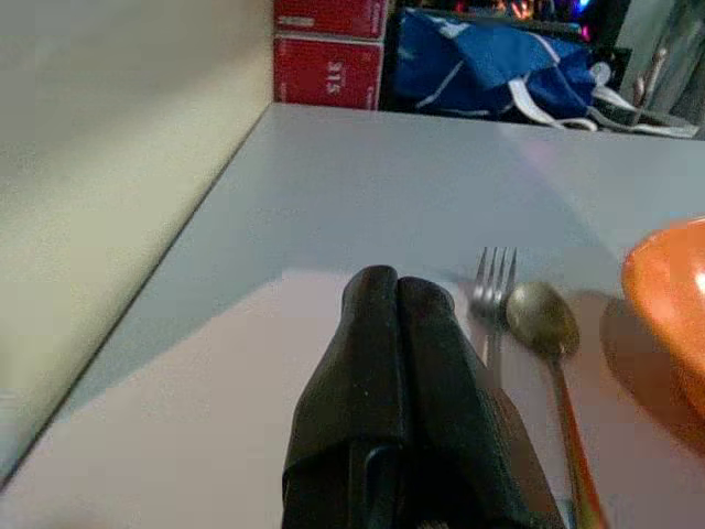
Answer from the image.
Would you say point [681, 477] is behind point [274, 277], depth-wise, from the camera's view? Return a boolean.
Answer:
false
Would you say point [234, 180] is behind point [407, 356], depth-wise, from the camera's view? Return a boolean.
Answer:
true
Would you say point [622, 67] is behind point [152, 474], depth-wise, from the camera's view? Return a boolean.
Answer:
true
How far back from the lens is point [564, 493]? Reply in plain English.
Answer:
It's roughly 19 cm from the lens.
Point [234, 180] to point [407, 356], how far? Reply in plain English.
Answer:
Somewhere around 39 cm.
how far apart point [622, 67] and point [152, 474]
Reply in plain English.
Answer:
It comes to 111 cm.
How far apart are point [681, 477] and point [564, 493] in real space, point to point? Reply in plain English.
Answer:
Somewhere around 6 cm.
